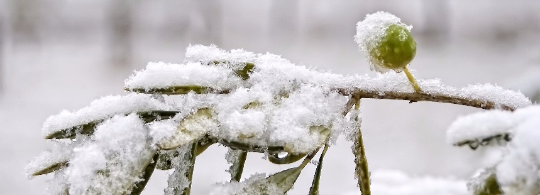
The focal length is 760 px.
- How far back from the lens is the olive leaf seen at 93,124 (m)? A rough figure will do.
- 0.28 m
- Report the depth value at the green olive. Measure in m. A rough figure will do.
- 0.27 m
- Does the green olive fit in 0.03 m of space side to side?
- yes
- depth from camera for the tree branch
Measure in m. A rough figure will do.
- 0.28 m
